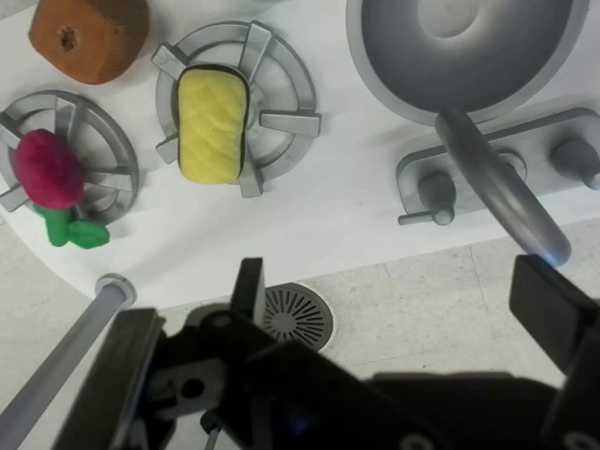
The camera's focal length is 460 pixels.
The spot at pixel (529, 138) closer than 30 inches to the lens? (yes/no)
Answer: yes
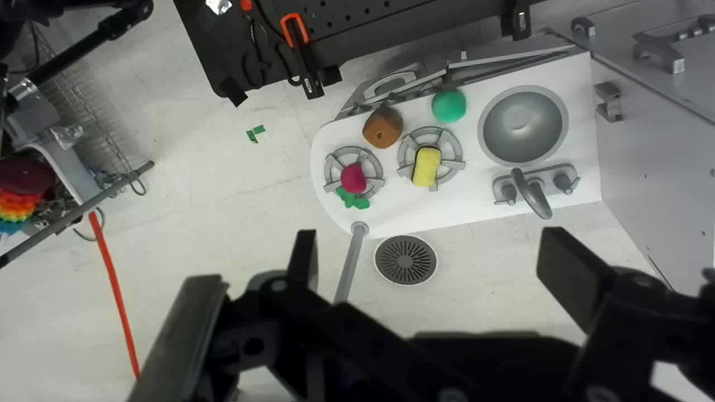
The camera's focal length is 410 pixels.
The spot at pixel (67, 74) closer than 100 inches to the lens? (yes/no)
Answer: yes
